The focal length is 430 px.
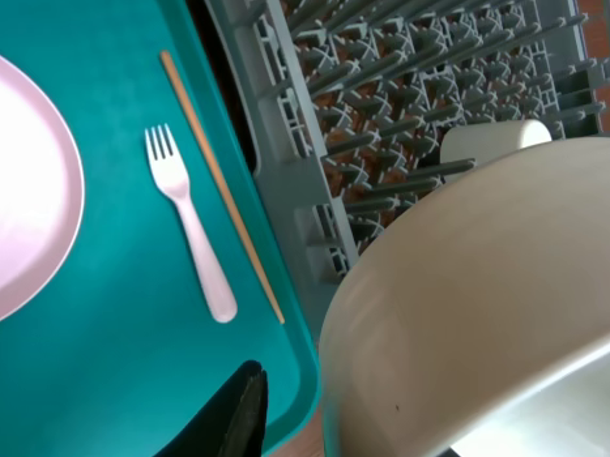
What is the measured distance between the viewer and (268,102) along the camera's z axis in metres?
0.305

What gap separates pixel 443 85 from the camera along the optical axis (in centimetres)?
45.3

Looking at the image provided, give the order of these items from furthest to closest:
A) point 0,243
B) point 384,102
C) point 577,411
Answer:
point 384,102
point 0,243
point 577,411

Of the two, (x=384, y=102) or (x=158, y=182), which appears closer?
(x=158, y=182)

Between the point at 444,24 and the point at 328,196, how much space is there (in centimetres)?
31.1

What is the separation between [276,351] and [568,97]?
525mm

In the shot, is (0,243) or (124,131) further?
(124,131)

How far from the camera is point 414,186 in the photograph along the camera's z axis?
0.372m

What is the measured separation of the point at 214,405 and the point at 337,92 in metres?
0.364

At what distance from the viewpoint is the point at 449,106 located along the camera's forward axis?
44.7cm

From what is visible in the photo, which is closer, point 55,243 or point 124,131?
point 55,243

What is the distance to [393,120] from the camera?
430mm

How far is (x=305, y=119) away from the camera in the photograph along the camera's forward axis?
27.8 cm

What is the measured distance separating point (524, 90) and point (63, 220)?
21.47 inches

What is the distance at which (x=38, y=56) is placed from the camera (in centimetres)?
28.5

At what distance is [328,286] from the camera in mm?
326

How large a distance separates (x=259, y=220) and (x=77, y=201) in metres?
0.135

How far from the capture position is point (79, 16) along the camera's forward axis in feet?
0.978

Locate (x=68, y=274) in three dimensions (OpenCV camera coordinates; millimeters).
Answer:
(-162, 32, 292)

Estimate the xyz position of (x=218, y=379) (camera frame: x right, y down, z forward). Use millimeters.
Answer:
(-70, 123, 345)

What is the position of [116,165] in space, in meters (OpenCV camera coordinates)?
(-0.136, -0.046, 0.309)

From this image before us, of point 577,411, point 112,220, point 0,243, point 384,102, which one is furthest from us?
point 384,102

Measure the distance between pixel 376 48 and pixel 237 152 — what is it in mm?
189
